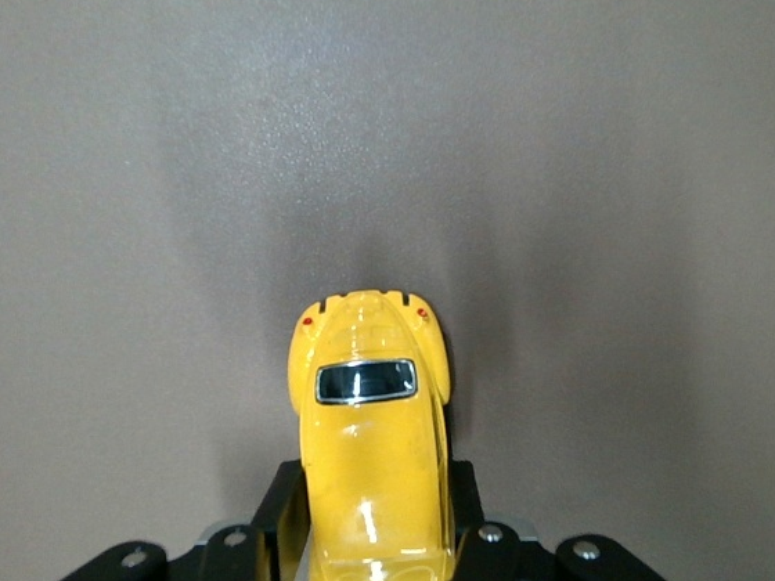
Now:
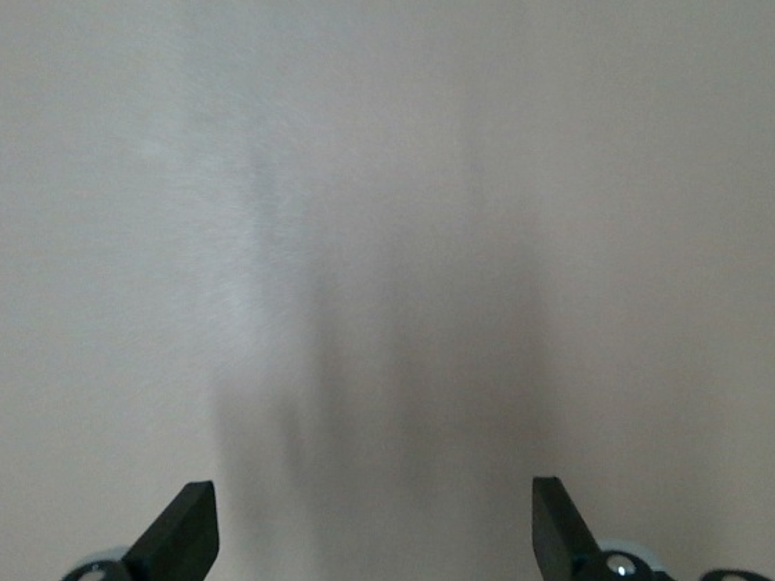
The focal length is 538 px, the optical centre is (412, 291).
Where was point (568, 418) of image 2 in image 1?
[649, 50]
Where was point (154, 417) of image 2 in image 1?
[8, 40]
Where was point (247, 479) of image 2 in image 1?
[150, 139]
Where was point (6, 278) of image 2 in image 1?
out of view
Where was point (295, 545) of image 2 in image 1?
[226, 241]
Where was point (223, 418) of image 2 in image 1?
[108, 43]
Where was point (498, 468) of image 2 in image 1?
[534, 130]
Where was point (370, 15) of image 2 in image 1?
out of view
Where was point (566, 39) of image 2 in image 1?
out of view
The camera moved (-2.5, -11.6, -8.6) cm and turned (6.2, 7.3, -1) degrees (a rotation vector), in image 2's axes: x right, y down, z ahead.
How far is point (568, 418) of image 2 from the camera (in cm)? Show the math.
In image 1: (649, 50)
Lens distortion: small
Without the rotation = (649, 50) rotated by (-6.2, -7.3, 1) degrees = (567, 129)
Parallax in y = 129 - 418 = -289 px
Pixels from centre = 129 - 291 = -162 px
Depth = (focal length * move down - pixels from centre * move ahead) / parallax = (538 * (-11.6) - (-162) * (-8.6)) / (-289) = (-6240.8 - 1393.2) / (-289) = -7634 / (-289) = 26.4 cm
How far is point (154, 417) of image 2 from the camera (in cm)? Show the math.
In image 1: (8, 40)
Lens distortion: small
Without the rotation = (8, 40) rotated by (-6.2, -7.3, 1) degrees = (-83, 77)
Parallax in y = 77 - 417 = -340 px
Pixels from centre = 77 - 291 = -214 px
Depth = (focal length * move down - pixels from centre * move ahead) / parallax = (538 * (-11.6) - (-214) * (-8.6)) / (-340) = (-6240.8 - 1840.4) / (-340) = -8081.2 / (-340) = 23.8 cm
